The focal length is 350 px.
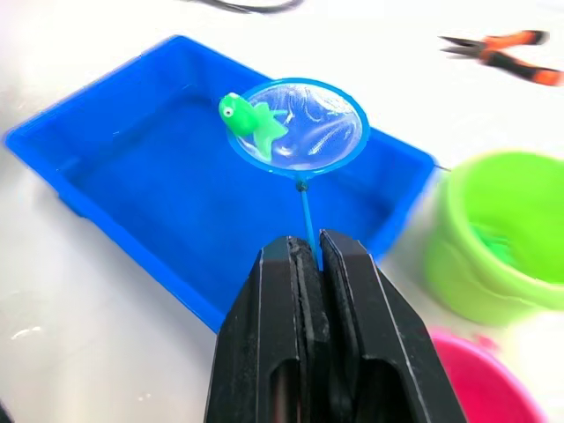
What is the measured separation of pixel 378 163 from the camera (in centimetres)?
27.5

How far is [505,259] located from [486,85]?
26.6cm

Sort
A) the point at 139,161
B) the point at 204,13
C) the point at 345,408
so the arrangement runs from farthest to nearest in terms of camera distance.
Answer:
the point at 204,13, the point at 139,161, the point at 345,408

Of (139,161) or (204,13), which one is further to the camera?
(204,13)

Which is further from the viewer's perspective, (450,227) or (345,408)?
(450,227)

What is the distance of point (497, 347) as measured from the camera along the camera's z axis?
0.241 metres

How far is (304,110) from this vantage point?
18.7 centimetres

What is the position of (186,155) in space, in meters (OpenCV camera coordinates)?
(-0.095, -0.053, 0.344)

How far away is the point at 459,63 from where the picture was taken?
44.5cm

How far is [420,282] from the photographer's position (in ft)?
0.888

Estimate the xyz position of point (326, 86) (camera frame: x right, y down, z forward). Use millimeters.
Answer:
(25, -69, 196)

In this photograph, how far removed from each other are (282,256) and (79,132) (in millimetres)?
318

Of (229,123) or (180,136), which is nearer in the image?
(229,123)

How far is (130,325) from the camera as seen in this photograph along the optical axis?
26.6cm

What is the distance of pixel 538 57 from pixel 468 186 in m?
0.341

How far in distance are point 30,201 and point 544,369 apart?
1.461 ft

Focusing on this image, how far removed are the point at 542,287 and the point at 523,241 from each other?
0.094 meters

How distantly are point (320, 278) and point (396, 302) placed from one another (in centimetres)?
1.8

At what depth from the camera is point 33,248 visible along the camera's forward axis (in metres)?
0.303

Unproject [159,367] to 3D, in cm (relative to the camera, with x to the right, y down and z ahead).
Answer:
(-8.9, 11.6, 24.9)

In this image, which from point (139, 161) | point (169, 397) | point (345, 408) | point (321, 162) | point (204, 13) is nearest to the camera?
point (345, 408)

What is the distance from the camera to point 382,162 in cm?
27.2

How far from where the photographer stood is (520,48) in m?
0.449
